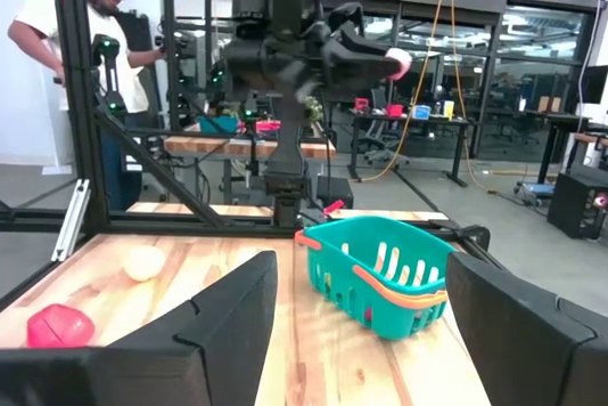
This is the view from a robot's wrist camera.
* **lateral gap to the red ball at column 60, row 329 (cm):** left 30.1
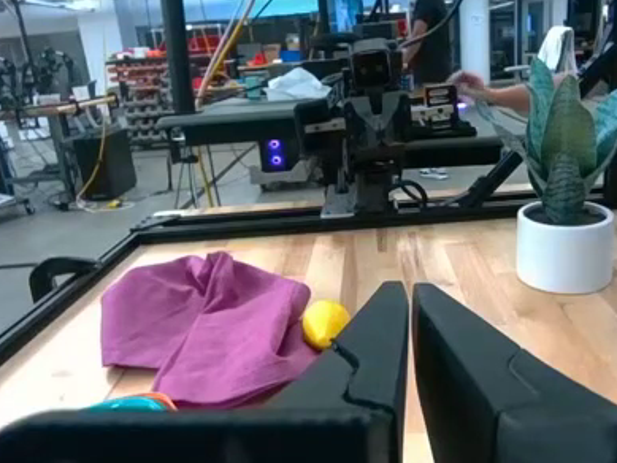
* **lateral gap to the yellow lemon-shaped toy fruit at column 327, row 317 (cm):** left 3.9
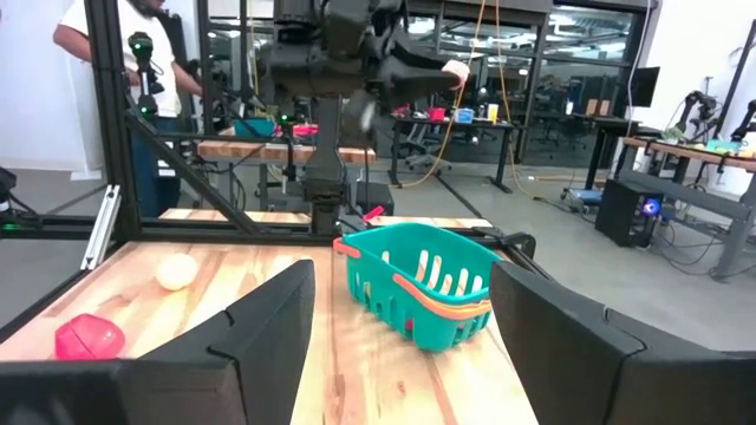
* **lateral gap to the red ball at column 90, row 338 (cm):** left 30.2
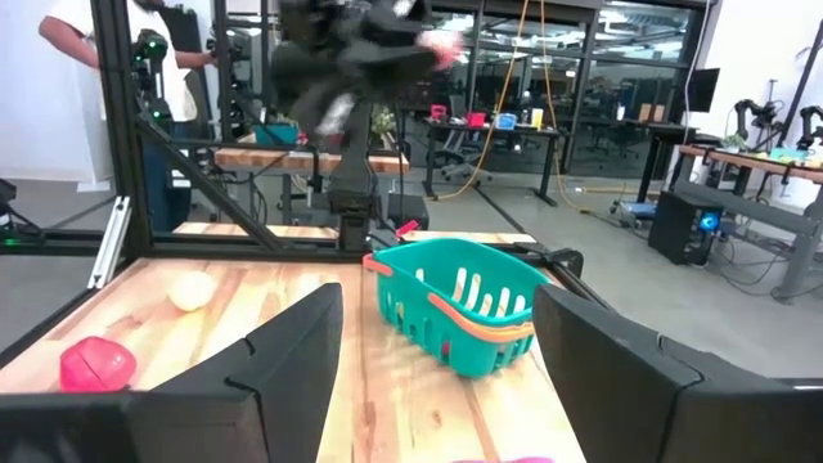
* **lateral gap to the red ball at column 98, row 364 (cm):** left 30.1
